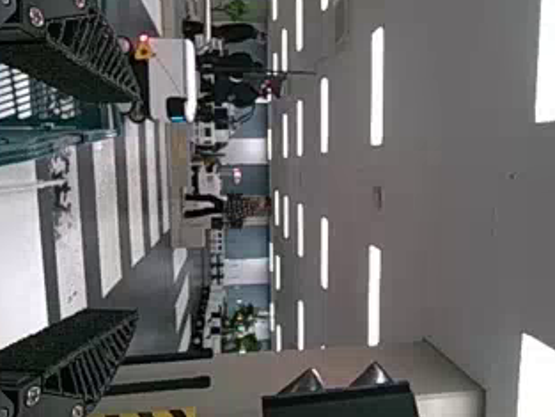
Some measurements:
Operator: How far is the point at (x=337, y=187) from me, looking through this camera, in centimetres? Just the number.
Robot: 600.0
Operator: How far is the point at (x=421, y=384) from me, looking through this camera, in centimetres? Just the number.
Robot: 262.6
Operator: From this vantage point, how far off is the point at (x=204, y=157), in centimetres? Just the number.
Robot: 970.3
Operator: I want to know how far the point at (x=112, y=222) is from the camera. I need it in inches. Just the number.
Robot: 132.5
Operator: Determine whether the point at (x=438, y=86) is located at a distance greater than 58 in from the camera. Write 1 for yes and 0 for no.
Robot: 1
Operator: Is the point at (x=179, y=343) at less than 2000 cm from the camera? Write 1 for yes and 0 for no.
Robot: 1
